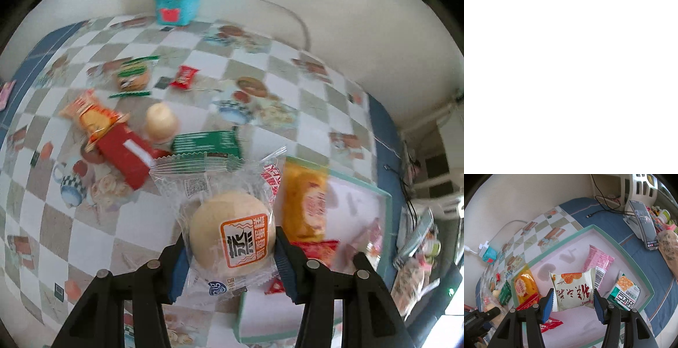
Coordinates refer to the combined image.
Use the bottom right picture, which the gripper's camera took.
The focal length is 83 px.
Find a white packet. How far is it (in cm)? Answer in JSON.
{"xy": [573, 290], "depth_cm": 10.9}
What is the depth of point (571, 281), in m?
0.113
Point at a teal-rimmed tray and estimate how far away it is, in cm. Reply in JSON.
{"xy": [565, 240], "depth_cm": 20.2}
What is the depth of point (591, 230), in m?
0.209
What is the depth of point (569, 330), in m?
0.141
